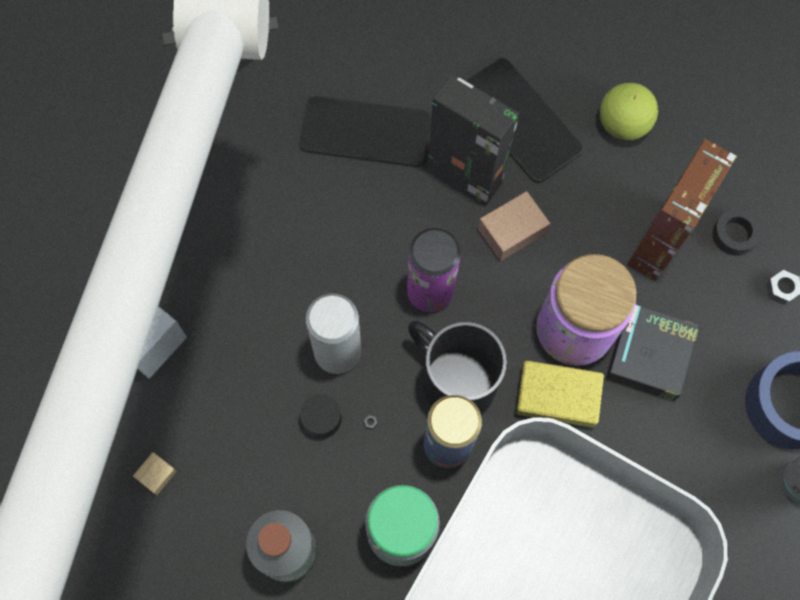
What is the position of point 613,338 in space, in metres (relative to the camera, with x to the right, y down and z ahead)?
(0.224, 0.040, 1.114)

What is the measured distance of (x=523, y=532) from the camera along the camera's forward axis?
1138mm

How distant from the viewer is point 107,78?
1305mm

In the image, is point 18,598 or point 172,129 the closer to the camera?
point 18,598

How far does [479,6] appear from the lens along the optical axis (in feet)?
4.401

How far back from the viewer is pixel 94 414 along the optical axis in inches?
22.90

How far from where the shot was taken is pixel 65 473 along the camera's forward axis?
0.558 metres

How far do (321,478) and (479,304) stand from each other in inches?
10.48

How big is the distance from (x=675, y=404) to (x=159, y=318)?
1.887 ft

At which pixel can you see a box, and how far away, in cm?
(682, 209), 107.9 cm

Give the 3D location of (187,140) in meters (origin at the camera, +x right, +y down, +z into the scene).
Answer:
(-0.141, -0.106, 0.706)

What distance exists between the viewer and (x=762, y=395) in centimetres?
114.0

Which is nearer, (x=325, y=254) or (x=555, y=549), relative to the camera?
(x=555, y=549)

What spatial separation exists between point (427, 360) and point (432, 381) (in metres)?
0.022

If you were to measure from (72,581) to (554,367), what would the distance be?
22.13 inches

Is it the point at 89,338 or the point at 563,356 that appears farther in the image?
the point at 563,356

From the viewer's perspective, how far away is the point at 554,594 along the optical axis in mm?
1118

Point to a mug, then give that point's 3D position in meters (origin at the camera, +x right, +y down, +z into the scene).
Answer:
(461, 362), at (0.069, 0.070, 1.194)

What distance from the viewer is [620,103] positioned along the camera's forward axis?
1235 millimetres
